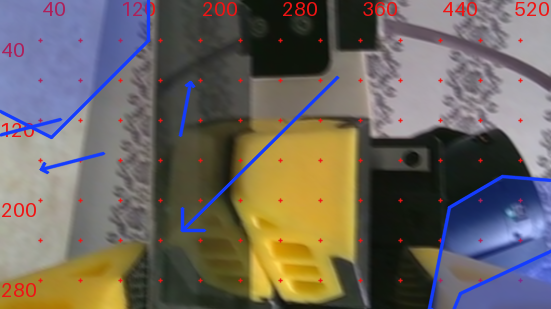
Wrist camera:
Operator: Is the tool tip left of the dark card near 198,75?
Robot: no
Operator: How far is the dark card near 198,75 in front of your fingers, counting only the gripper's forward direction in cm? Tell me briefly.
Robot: Looks like 2.4 cm.
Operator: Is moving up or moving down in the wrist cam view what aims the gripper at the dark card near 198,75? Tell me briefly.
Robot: Up in the wrist-cam view.
